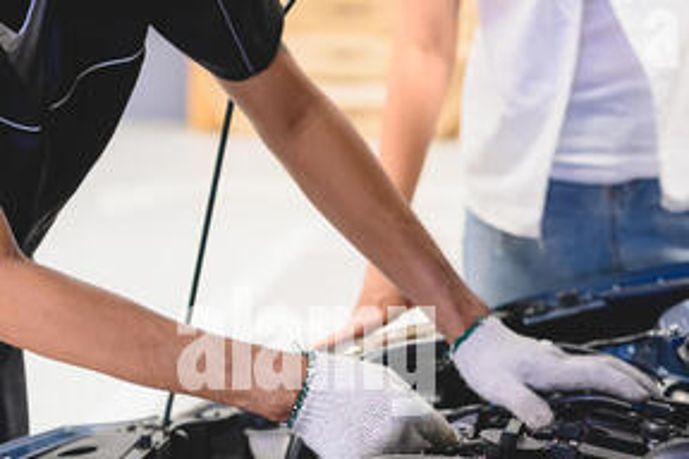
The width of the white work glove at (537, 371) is 0.3 feet.
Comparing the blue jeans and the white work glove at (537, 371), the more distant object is the blue jeans.
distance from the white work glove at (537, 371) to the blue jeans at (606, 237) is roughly 1.4 feet
